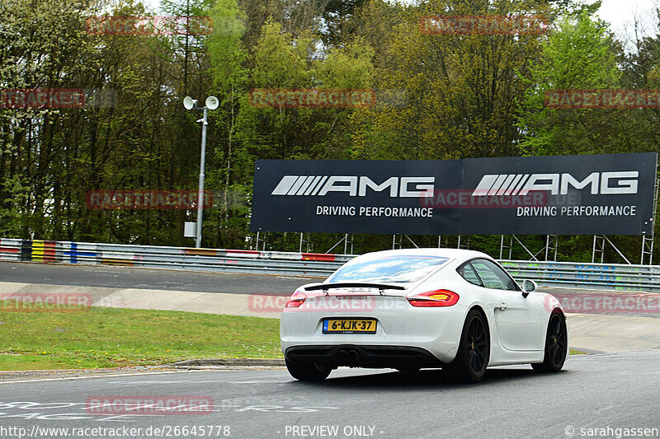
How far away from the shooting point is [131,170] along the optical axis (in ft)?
160

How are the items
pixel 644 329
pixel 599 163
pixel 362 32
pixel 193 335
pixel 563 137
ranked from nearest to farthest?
pixel 193 335, pixel 644 329, pixel 599 163, pixel 563 137, pixel 362 32

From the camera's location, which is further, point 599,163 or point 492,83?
point 492,83

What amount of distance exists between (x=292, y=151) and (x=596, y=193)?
22.1m

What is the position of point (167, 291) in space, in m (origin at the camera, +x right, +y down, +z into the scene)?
(-4.91, 2.19, 26.73)

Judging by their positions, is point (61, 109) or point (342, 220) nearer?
point (342, 220)

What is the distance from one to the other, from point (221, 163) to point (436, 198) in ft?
61.7

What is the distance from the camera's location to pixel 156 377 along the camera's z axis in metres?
9.95

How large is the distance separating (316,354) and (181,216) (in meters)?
41.3

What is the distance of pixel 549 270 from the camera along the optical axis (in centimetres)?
3103

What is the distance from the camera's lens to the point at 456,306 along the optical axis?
27.8 ft

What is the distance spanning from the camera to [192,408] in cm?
687

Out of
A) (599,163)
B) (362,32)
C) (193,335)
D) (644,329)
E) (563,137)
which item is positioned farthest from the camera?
(362,32)

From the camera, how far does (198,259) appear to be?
1436 inches

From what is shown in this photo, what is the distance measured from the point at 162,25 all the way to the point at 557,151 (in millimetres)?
21989

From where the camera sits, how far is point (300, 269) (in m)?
34.9

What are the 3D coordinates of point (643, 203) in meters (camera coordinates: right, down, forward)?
(10.81, -0.54, 30.62)

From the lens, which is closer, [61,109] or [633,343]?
[633,343]

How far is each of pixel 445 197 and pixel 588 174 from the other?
5521mm

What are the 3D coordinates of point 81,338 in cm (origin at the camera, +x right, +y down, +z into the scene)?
(-437, 209, 1559)

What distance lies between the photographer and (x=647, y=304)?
2552 centimetres

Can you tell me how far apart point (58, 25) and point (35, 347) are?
31515 millimetres

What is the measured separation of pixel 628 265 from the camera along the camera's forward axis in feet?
97.2
